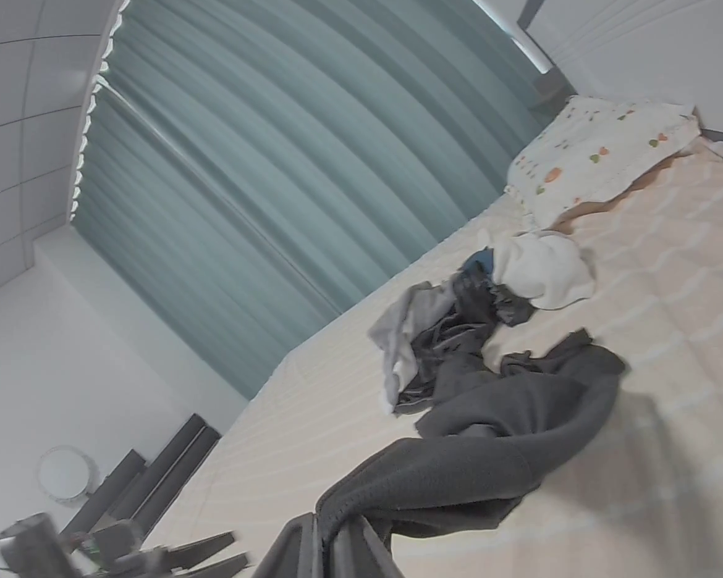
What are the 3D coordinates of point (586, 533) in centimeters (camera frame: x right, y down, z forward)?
(19.5, 18.6, 18.8)

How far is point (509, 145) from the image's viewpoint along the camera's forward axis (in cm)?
144.6

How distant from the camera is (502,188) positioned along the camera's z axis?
1.536m

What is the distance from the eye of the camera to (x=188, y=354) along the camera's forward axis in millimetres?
2811

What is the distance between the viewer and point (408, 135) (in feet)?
5.100

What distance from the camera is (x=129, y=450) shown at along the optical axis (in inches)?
86.53

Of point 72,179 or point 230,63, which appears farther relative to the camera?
point 72,179

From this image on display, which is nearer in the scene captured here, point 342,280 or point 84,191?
point 342,280

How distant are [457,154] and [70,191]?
330.3cm

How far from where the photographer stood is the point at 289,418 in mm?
957

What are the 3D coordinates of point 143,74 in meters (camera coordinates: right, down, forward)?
(-1.359, -1.506, 1.672)

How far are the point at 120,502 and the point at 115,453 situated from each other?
56.3 cm

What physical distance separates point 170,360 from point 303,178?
213.7 centimetres

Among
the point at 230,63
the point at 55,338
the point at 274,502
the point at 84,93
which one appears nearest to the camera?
the point at 274,502

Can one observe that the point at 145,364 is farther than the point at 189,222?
Yes

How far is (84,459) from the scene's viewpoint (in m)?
1.887

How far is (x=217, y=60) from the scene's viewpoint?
1.564 meters

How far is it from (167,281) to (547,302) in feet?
9.333

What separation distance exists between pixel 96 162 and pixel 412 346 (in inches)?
118.59

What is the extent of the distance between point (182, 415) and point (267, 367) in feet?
3.517

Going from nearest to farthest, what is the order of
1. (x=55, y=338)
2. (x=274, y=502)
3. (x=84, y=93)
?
(x=274, y=502) → (x=84, y=93) → (x=55, y=338)

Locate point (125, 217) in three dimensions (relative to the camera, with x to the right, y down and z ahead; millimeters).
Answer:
(-1975, -698, 2310)

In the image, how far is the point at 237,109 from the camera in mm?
1687
